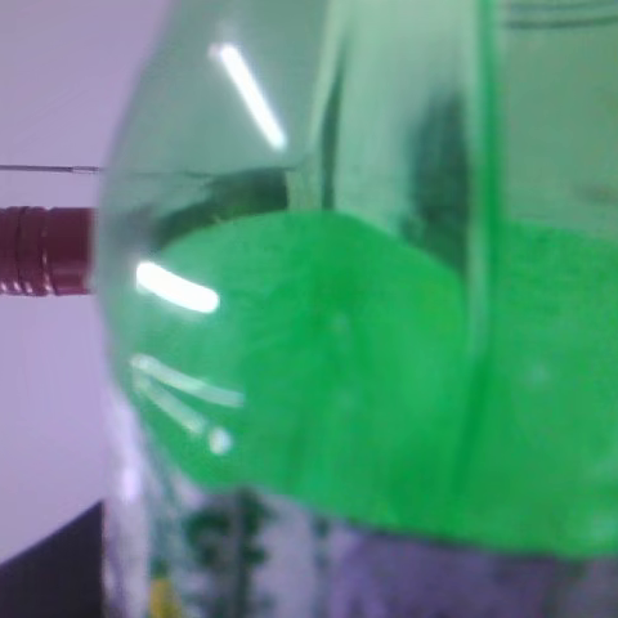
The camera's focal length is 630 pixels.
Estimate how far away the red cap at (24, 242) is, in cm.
20.5
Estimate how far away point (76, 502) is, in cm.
47.2
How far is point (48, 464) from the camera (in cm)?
46.2
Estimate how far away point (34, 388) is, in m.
0.444
